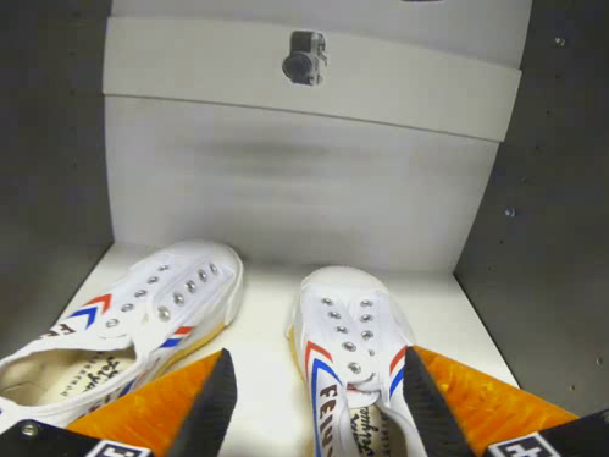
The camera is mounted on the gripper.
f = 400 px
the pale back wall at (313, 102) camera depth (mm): 284
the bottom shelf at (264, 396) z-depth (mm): 230
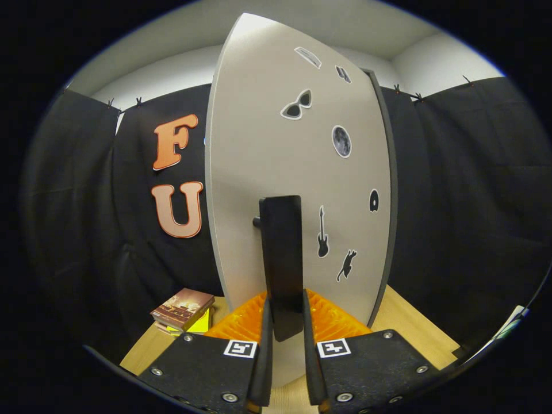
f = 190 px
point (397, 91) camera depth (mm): 776
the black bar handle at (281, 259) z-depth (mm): 130
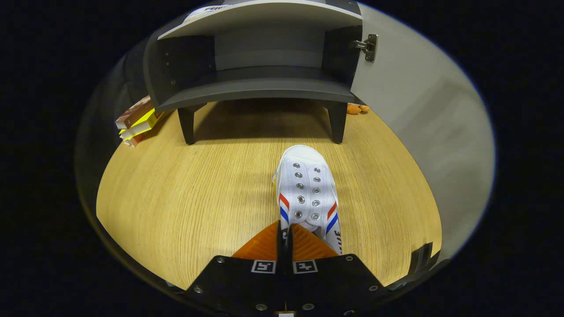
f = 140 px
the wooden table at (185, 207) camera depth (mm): 166
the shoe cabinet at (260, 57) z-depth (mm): 319
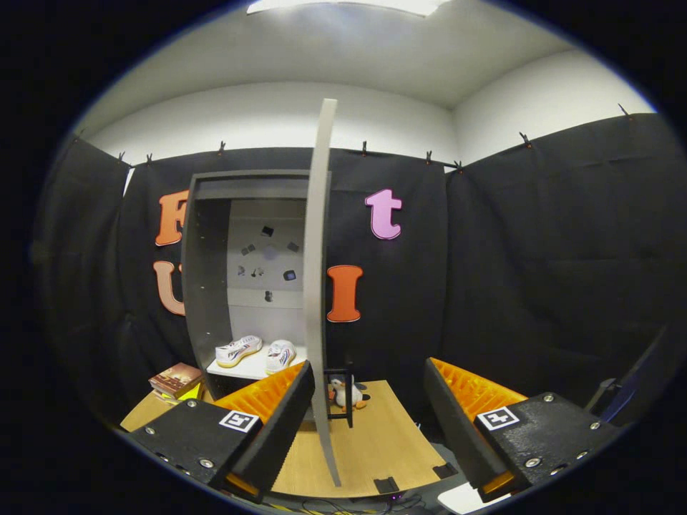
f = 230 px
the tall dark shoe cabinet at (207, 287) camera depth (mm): 622
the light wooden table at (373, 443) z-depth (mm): 481
